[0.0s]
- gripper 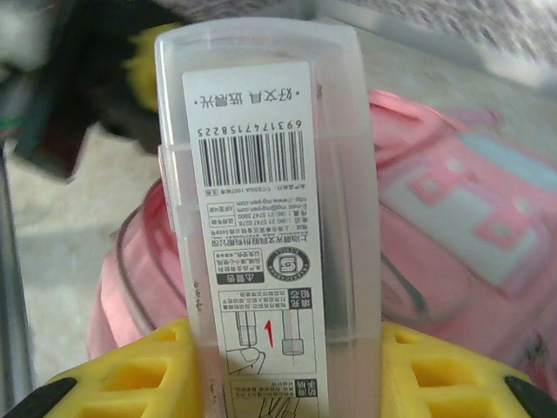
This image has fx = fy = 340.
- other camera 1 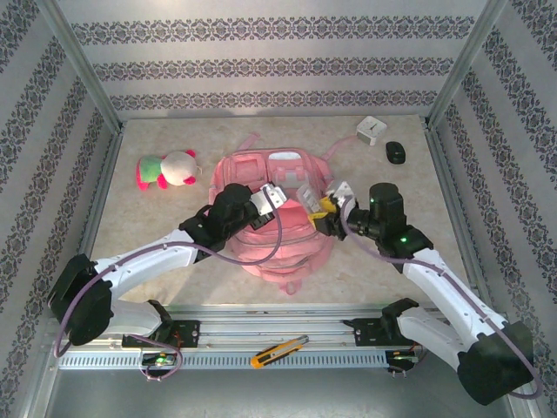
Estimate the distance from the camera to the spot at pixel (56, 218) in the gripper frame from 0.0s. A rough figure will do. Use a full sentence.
The depth of the spot at pixel (56, 218) in the gripper frame from 0.0s is 17 inches.

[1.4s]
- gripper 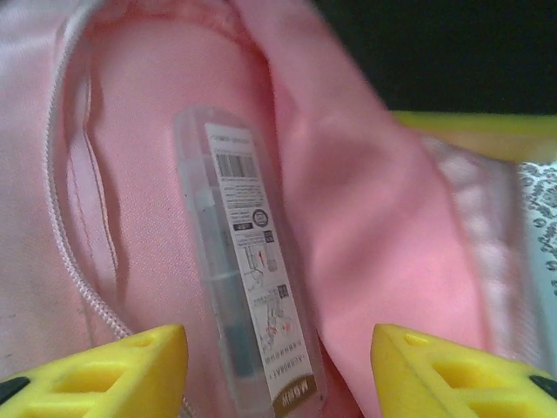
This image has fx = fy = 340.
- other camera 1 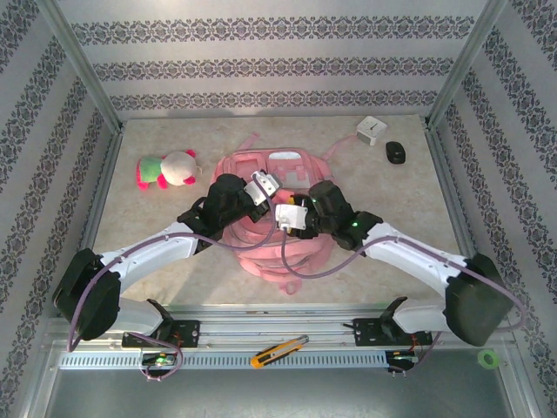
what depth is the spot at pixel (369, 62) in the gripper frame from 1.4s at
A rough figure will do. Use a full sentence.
The camera is separated from the spot at pixel (369, 62) in the gripper frame from 1.4s by 3 inches.

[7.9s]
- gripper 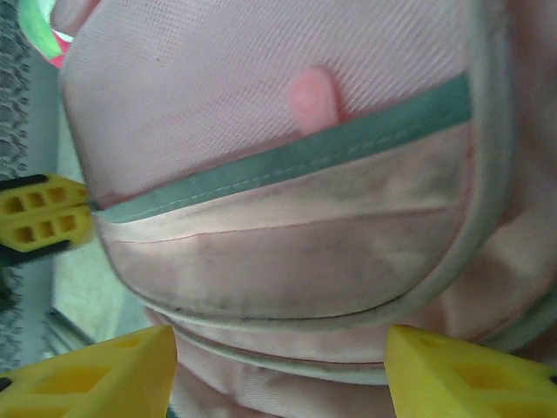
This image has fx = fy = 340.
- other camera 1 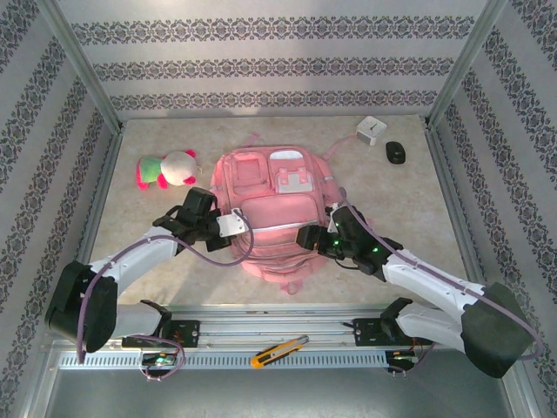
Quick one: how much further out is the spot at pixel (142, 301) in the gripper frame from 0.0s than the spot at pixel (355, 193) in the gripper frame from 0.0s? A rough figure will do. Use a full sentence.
The camera's distance to the spot at pixel (142, 301) in the gripper frame from 0.0s is greater than its distance to the spot at pixel (355, 193) in the gripper frame from 0.0s by 6 inches.

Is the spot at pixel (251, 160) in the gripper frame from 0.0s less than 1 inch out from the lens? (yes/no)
no

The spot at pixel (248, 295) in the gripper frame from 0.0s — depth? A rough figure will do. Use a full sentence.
The camera depth at the spot at pixel (248, 295) in the gripper frame from 0.0s is 3 inches.

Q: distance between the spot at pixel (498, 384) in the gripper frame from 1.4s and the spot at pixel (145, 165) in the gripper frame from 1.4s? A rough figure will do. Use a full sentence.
Going straight from the spot at pixel (498, 384) in the gripper frame from 1.4s to the spot at pixel (145, 165) in the gripper frame from 1.4s covers 5 inches.

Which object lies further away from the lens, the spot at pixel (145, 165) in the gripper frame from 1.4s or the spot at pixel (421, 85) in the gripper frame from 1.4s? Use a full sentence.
Of the spot at pixel (145, 165) in the gripper frame from 1.4s and the spot at pixel (421, 85) in the gripper frame from 1.4s, the one farther from the camera is the spot at pixel (145, 165) in the gripper frame from 1.4s.

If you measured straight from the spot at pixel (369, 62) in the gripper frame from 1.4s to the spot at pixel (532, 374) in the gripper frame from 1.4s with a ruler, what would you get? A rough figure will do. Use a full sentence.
The vector from the spot at pixel (369, 62) in the gripper frame from 1.4s to the spot at pixel (532, 374) in the gripper frame from 1.4s has a length of 3 inches.

